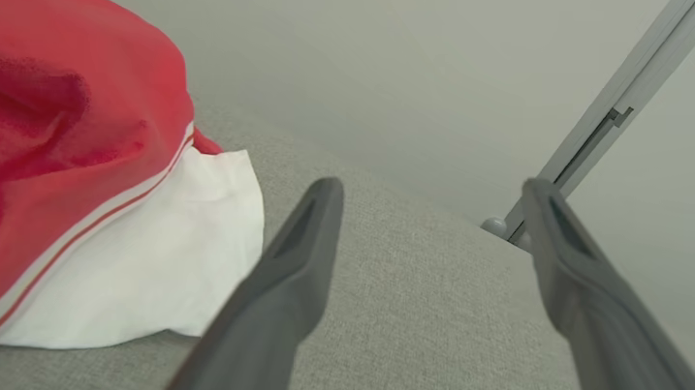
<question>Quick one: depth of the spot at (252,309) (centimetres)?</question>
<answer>about 7.8 centimetres</answer>
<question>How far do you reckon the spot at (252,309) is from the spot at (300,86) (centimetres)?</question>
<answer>about 67.5 centimetres</answer>
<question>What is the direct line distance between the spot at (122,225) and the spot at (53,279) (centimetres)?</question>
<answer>about 4.0 centimetres</answer>
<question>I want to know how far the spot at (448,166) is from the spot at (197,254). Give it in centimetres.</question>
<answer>about 52.3 centimetres</answer>
